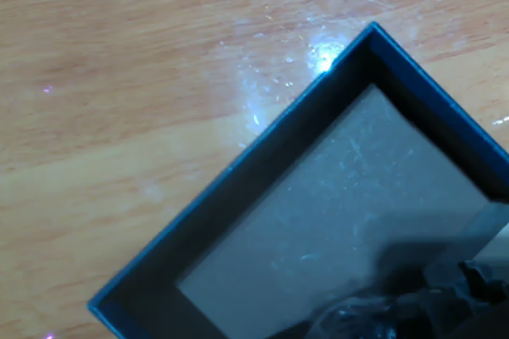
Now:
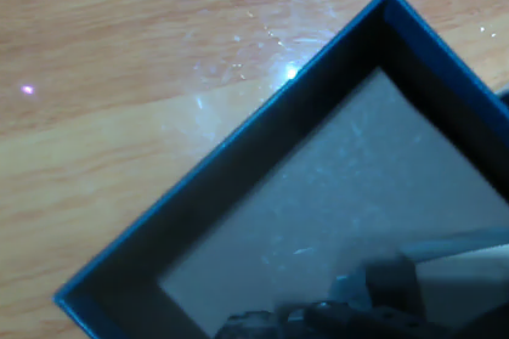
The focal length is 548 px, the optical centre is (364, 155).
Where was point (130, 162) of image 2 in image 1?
[195, 173]
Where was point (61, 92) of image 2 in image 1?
[133, 110]
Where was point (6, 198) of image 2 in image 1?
[86, 205]
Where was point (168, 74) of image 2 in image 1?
[227, 93]
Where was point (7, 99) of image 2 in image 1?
[85, 116]
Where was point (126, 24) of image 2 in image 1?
[190, 48]
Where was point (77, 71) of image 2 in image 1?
[146, 90]
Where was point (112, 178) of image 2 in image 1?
[179, 187]
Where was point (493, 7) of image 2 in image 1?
out of view
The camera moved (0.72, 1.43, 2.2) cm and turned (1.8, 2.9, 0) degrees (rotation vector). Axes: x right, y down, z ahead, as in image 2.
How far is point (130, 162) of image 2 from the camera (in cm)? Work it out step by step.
In image 1: (195, 173)
Lens distortion: small
Corrected for the turn = (195, 173) rotated by (-1.8, -2.9, 0) degrees = (164, 191)
Disparity in x = 164 - 130 = 34 px
Pixels from centre = 164 - 364 = -200 px
Depth = (focal length * move right - pixels from centre * move ahead) / disparity = (548 * 0.72 - (-200) * 2.2) / 34 = (394.56 - (-440)) / 34 = 834.56 / 34 = 24.5 cm
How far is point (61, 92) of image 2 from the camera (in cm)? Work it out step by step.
In image 1: (133, 110)
Lens distortion: small
Corrected for the turn = (133, 110) rotated by (-1.8, -2.9, 0) degrees = (100, 126)
Disparity in x = 100 - 61 = 39 px
Pixels from centre = 100 - 364 = -264 px
Depth = (focal length * move right - pixels from centre * move ahead) / disparity = (548 * 0.72 - (-264) * 2.2) / 39 = (394.56 - (-580.8)) / 39 = 975.36 / 39 = 25.0 cm
